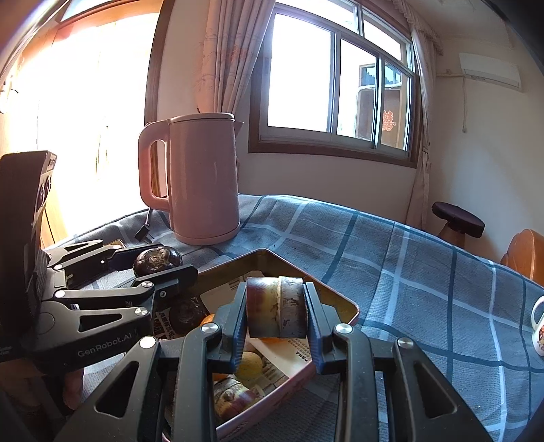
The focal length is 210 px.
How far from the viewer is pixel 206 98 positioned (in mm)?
770

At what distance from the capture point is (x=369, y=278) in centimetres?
27.4

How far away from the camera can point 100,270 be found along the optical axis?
5.02 inches

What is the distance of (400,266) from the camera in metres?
0.285

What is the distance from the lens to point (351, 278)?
283 mm

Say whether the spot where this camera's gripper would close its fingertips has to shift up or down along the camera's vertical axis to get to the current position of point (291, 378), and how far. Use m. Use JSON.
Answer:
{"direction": "down", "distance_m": 0.061}

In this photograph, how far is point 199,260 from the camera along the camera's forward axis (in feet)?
1.007

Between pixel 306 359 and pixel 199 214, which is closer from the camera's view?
pixel 306 359

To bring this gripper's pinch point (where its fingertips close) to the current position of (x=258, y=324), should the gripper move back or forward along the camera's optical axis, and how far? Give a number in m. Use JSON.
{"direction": "back", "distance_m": 0.038}

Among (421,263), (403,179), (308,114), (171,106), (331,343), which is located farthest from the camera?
(403,179)

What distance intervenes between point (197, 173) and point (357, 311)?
305mm

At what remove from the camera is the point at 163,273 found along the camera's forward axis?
127mm

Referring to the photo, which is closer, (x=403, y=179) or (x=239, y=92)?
(x=239, y=92)

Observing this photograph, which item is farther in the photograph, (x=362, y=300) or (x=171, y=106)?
(x=171, y=106)

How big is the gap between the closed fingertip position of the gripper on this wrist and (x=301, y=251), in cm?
21.5

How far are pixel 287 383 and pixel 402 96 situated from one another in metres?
2.413

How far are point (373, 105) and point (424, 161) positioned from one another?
2.835 feet

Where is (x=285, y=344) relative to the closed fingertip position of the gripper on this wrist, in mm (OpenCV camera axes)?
(10, 74, 59)

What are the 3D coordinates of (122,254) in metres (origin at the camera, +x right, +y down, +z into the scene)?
(-0.127, 0.017, 0.140)

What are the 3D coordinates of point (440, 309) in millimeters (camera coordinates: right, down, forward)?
(239, 108, 214)

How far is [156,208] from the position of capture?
34.5cm

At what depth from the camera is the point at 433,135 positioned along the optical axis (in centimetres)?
161.2

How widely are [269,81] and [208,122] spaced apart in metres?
0.929

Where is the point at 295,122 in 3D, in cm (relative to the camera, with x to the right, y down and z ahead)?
(13.2, -70.8, 118.9)

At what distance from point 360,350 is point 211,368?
55mm

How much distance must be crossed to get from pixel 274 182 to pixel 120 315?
1177mm

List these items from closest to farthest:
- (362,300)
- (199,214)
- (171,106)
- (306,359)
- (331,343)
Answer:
(331,343) < (306,359) < (362,300) < (199,214) < (171,106)
